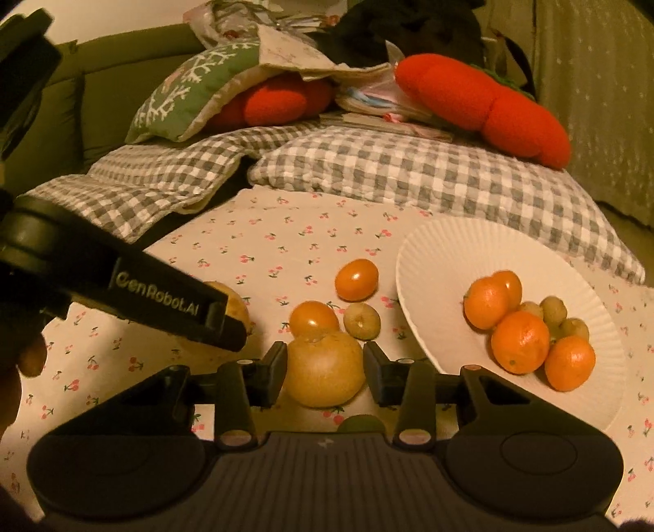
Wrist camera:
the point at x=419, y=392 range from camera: 7.6 cm
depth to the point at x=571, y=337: 14.9 cm
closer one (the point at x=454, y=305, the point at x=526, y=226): the point at x=454, y=305
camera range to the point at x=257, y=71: 47.9 cm
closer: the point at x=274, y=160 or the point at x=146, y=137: the point at x=274, y=160
